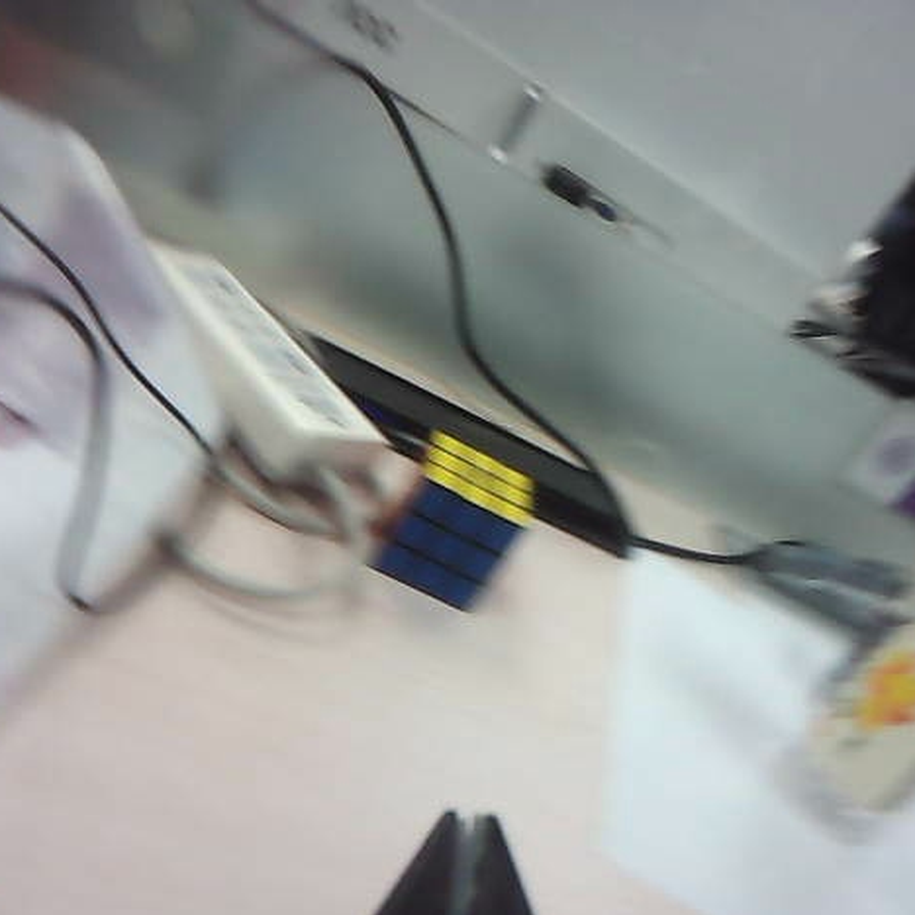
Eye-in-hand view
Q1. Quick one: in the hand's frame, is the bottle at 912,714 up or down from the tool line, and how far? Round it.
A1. The gripper should go 25 centimeters down.

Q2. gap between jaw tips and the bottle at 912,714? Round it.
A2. I'd put it at 42 centimeters.

